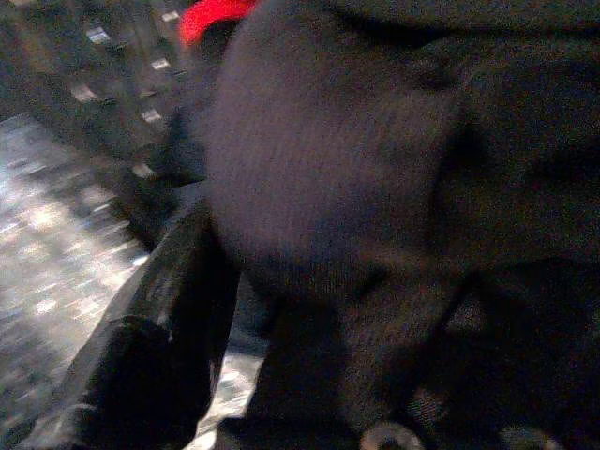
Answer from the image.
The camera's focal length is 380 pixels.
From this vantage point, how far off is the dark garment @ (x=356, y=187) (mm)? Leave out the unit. 58
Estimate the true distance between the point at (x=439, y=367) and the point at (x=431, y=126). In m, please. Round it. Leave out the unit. 0.05
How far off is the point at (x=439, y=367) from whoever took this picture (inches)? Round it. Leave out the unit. 3
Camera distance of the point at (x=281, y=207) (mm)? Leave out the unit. 63
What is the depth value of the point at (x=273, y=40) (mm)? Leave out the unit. 64
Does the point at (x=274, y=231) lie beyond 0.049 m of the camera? yes
